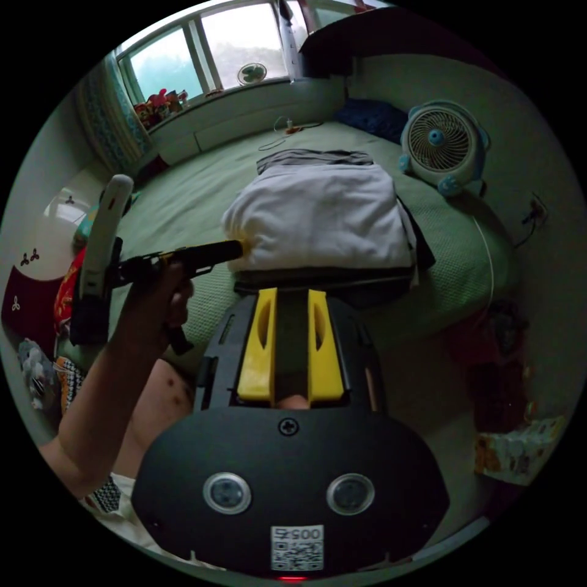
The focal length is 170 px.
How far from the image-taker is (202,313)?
0.289 m

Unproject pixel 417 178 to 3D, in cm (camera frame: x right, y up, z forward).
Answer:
(38.8, 37.4, 37.6)

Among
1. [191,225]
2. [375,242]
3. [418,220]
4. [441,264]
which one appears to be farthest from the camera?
[191,225]

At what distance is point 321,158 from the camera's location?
29.3 centimetres

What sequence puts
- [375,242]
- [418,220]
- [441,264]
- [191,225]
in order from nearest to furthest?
[375,242]
[441,264]
[418,220]
[191,225]

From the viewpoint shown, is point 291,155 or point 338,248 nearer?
point 338,248

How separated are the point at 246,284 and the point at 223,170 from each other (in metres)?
0.717

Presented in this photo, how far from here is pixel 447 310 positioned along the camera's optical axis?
0.255m

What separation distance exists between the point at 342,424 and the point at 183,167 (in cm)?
159.3

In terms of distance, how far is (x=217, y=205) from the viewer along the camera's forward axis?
0.451 meters

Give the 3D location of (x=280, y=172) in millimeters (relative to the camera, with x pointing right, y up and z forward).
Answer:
(-28, 230, 266)

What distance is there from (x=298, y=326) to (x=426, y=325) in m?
0.245

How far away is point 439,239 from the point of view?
281mm

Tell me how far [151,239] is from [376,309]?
27.66 inches

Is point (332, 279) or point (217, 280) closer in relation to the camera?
point (332, 279)

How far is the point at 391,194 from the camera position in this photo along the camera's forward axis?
0.707 ft

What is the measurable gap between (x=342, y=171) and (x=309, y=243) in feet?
0.522

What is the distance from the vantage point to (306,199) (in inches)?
8.90

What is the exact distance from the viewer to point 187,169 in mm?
826

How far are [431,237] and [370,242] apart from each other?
0.717ft

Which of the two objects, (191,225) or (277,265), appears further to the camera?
(191,225)

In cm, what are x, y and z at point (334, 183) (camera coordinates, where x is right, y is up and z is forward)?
(6.1, 17.7, 22.6)

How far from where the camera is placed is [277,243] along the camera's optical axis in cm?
22.9
